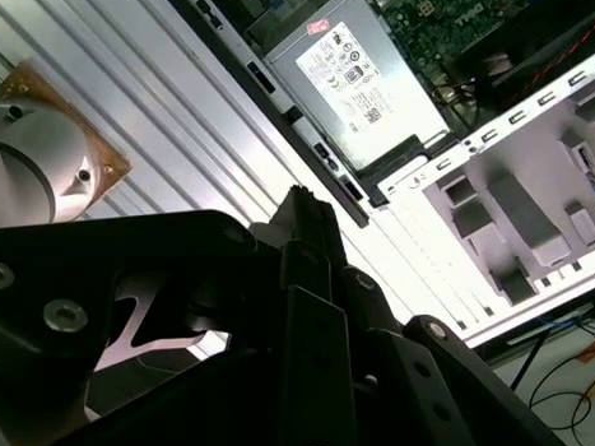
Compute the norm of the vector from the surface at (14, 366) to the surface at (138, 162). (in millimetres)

549 millimetres

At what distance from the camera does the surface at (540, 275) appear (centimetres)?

65.2 centimetres

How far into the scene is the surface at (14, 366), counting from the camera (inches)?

2.7 inches

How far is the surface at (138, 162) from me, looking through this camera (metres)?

0.590 metres

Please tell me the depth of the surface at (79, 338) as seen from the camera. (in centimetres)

7.2 centimetres

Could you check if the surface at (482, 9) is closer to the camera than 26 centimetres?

nope

